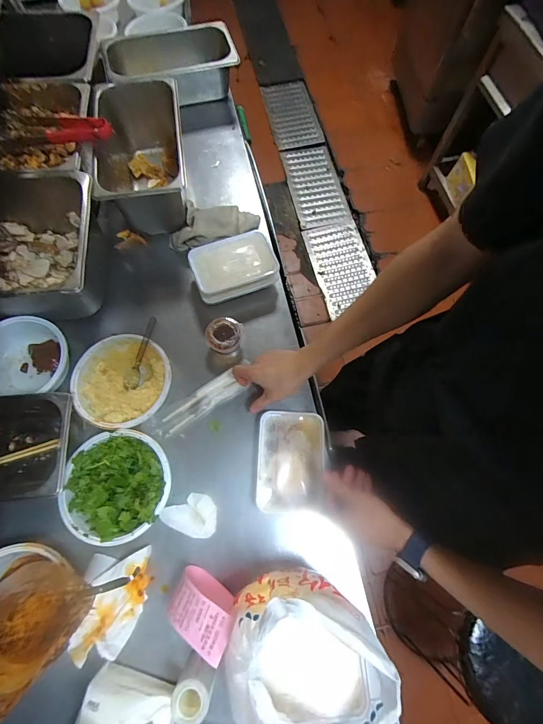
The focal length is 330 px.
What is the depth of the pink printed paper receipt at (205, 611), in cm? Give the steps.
Edge pixels: (188, 565), (215, 669)
True span ≈ 15.2 cm
Span in pixels = √((215 − 188)² + (669 − 565)²) = 107 px
Depth = focal length × true span / span in pixels = 330 × 15.2 / 107 = 46.9 cm
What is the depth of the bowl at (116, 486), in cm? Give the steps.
Edge pixels: (115, 431), (115, 545)
True span ≈ 18.8 cm
Span in pixels = 545 − 431 = 114 px
Depth = focal length × true span / span in pixels = 330 × 18.8 / 114 = 54.4 cm
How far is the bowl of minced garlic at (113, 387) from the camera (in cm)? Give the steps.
Edge pixels: (70, 382), (171, 382)
True span ≈ 18.5 cm
Span in pixels = 171 − 70 = 101 px
Depth = focal length × true span / span in pixels = 330 × 18.5 / 101 = 60.4 cm
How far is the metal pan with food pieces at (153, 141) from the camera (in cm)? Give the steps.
Edge pixels: (134, 81), (143, 234)
True span ≈ 34.1 cm
Span in pixels = √((143 − 134)² + (234 − 81)²) = 153 px
Depth = focal length × true span / span in pixels = 330 × 34.1 / 153 = 73.5 cm
